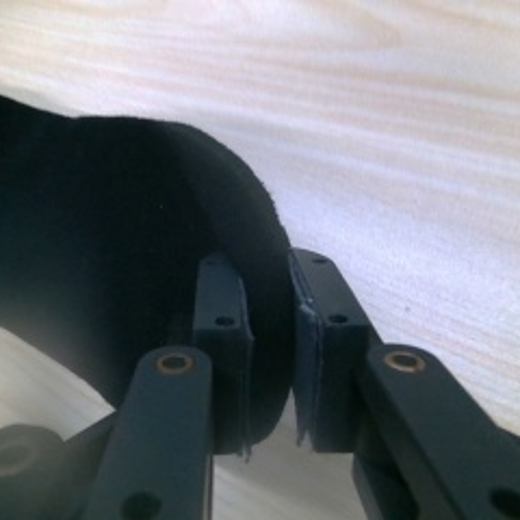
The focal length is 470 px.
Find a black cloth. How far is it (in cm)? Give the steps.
Position in the image: (27, 219)
Edges: (12, 329), (95, 117)
Size in pixels = sqrt((95 - 12)**2 + (329 - 117)**2) = 228 px
Physical size ~ 8.4 cm
Depth = focal length * physical size / size in pixels = 470 * 8.4 / 228 = 17.3 cm
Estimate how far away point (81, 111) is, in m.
0.192
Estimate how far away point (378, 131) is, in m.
0.157
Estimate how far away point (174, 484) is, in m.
0.050
